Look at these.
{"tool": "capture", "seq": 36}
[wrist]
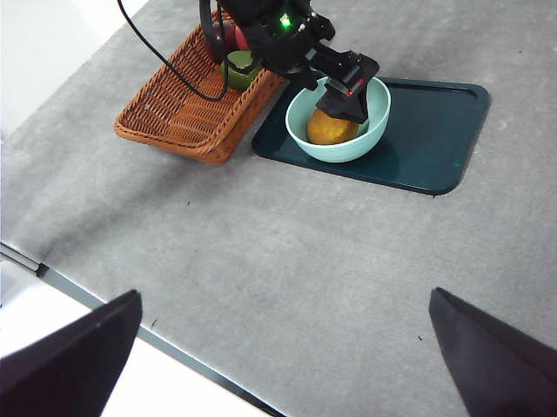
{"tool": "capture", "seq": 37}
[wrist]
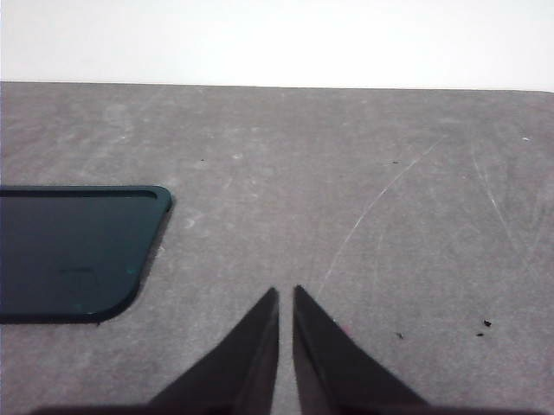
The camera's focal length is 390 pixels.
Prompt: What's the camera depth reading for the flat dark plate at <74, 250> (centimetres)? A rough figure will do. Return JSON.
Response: {"answer_cm": 31}

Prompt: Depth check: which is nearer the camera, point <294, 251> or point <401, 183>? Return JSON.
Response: {"answer": "point <294, 251>"}

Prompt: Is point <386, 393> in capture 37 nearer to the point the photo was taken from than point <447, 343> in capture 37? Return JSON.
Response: {"answer": true}

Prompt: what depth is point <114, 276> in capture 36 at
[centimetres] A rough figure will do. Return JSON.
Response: {"answer_cm": 48}

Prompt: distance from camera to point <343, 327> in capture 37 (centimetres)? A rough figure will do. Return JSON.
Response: {"answer_cm": 26}

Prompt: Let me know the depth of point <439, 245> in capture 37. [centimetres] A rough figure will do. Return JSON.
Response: {"answer_cm": 33}

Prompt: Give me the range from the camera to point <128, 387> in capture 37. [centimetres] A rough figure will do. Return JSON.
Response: {"answer_cm": 22}

